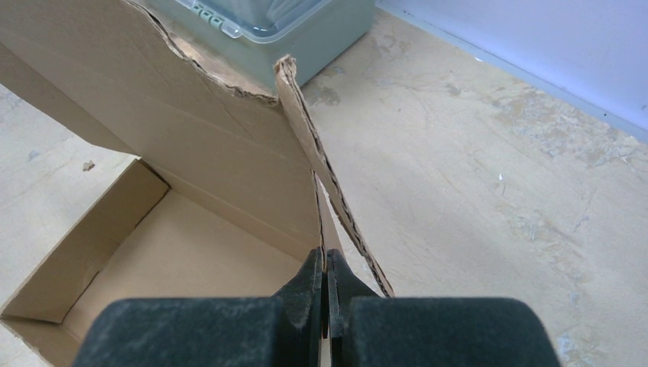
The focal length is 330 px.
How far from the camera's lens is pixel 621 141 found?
377mm

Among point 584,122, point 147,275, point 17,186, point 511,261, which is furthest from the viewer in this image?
point 17,186

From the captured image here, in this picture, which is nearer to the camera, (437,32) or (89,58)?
(89,58)

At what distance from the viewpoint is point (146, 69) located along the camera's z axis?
0.440 feet

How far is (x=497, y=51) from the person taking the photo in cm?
46.7

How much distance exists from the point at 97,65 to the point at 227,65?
36.5 centimetres

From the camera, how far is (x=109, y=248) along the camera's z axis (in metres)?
0.37

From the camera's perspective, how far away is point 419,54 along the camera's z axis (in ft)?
1.54

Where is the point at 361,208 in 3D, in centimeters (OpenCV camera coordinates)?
(3.6, 2.4, 37.1)

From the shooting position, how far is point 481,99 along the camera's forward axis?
1.390 ft

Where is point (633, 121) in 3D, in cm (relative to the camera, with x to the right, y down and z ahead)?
(36.8, -8.0, 39.7)

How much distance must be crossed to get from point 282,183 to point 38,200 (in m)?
0.43

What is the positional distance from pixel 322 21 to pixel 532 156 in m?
0.29

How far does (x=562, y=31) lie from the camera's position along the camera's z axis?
1.304 ft

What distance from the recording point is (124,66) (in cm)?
14.4

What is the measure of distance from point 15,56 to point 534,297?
0.47m

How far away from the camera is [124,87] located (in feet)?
0.54

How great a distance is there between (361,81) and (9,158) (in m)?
0.50

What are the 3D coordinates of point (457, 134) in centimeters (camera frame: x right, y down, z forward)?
(15.5, -6.4, 40.3)

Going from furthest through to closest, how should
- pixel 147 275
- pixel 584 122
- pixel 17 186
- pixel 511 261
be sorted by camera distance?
pixel 17 186 > pixel 584 122 > pixel 147 275 > pixel 511 261

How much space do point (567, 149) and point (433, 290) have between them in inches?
9.14

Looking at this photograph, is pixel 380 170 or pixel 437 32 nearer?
pixel 380 170

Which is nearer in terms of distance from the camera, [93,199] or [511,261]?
[511,261]
